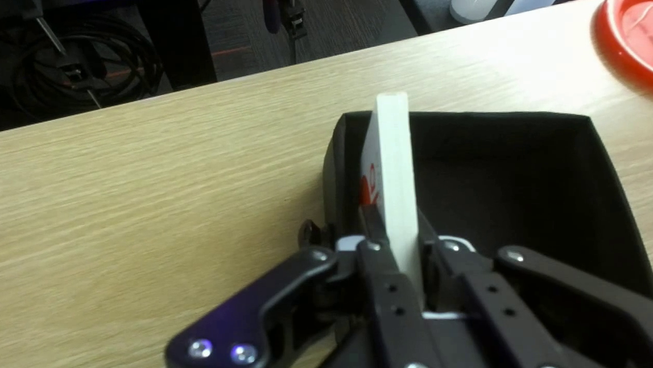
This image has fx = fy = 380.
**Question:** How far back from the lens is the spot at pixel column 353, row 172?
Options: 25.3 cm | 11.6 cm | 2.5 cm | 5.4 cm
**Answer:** 25.3 cm

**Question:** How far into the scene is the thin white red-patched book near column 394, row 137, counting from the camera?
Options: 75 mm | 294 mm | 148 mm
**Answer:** 148 mm

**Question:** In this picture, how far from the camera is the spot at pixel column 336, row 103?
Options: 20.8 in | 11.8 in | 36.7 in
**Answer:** 11.8 in

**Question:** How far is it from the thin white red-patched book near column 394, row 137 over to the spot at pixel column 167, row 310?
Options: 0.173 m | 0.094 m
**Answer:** 0.173 m

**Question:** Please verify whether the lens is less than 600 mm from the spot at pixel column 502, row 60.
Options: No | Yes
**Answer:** Yes

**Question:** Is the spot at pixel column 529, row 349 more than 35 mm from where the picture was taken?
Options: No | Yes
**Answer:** Yes

